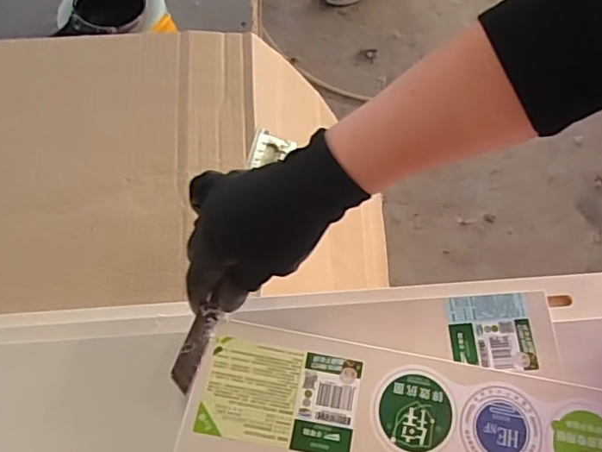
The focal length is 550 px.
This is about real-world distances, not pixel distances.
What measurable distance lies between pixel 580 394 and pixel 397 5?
1.41 metres

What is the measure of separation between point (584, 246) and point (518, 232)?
0.547 ft

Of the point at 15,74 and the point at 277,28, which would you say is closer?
the point at 15,74

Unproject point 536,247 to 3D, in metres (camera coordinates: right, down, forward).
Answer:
(0.565, 0.053, 1.284)

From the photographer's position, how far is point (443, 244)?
1.28 meters

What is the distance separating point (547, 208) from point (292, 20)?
0.87 m

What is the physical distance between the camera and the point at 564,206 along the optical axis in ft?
4.18

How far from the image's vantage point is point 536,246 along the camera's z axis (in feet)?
4.21

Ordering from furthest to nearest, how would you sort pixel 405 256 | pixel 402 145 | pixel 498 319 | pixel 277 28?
pixel 277 28
pixel 405 256
pixel 498 319
pixel 402 145

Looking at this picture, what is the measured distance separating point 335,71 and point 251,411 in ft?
4.14

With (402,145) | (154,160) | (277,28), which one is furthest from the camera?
(277,28)

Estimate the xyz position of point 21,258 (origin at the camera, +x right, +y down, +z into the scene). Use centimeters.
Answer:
(-24.7, 2.9, 50.7)

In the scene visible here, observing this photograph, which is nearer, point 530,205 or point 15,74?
point 15,74

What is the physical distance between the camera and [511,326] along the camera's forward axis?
1.387 ft

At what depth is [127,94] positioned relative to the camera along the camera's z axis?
0.56 meters

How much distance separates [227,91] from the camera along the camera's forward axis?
57.1 cm

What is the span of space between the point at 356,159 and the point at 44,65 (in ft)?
1.29

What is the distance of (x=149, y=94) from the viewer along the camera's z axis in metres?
0.56

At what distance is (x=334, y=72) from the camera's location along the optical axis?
1.50 m

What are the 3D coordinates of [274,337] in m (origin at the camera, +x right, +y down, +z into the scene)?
(-0.019, 0.080, 0.395)

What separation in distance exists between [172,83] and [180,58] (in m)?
0.03

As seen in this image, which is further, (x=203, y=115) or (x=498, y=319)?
(x=203, y=115)

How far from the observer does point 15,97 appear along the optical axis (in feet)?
1.85
